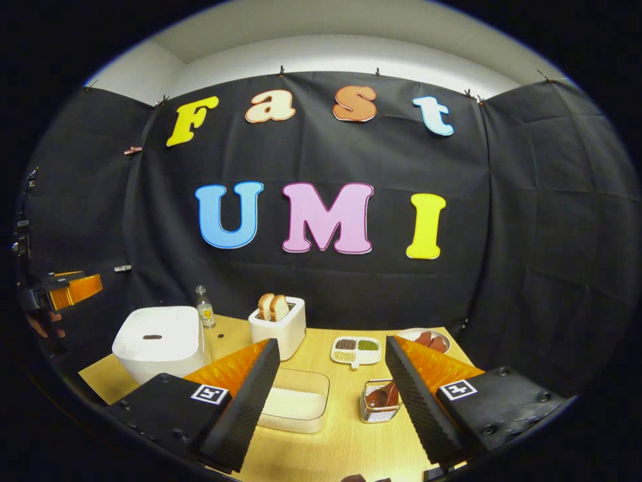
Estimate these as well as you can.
Depth-wise, how much farther is the spot at (404, 169) than the spot at (231, 339)? Something like 0.158 m.
How far away does the spot at (261, 175) sit from the point where this was shot? Around 0.844 m.
Along the viewing direction, how far away is the spot at (372, 183)? Roughly 0.822 m.
How far into the scene is the spot at (153, 297), counting from the camera? 0.816 m from the camera.
